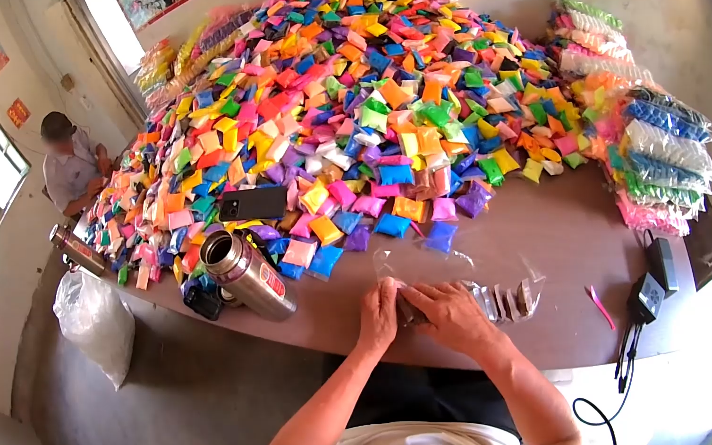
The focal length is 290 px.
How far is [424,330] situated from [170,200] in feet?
2.133

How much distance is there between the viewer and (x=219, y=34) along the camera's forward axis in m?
0.949

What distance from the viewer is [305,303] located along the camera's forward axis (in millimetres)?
522

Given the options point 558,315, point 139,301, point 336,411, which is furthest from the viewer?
point 139,301

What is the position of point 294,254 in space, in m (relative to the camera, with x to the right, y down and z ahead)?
(-0.119, 0.061, 0.552)

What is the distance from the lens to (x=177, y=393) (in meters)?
1.031

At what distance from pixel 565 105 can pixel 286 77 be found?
2.668ft

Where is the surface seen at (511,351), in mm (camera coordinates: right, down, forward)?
(211, 169, 320)

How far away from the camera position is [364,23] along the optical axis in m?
0.733

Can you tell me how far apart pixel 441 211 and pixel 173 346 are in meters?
1.381

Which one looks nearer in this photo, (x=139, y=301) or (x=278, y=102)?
(x=278, y=102)

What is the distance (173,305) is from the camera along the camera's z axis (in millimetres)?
549

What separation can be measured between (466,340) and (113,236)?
3.357 ft

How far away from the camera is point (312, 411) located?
0.349 meters

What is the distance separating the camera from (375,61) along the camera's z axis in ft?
2.367

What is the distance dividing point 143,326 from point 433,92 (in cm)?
179.4

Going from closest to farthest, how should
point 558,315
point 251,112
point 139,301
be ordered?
1. point 558,315
2. point 251,112
3. point 139,301

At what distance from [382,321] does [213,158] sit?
0.556 meters

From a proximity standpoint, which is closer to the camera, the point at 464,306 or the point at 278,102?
the point at 464,306

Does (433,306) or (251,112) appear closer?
(433,306)

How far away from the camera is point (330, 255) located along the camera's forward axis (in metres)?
0.562

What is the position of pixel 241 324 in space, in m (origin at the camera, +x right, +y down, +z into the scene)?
(-0.223, 0.198, 0.510)

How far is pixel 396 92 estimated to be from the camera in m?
0.633
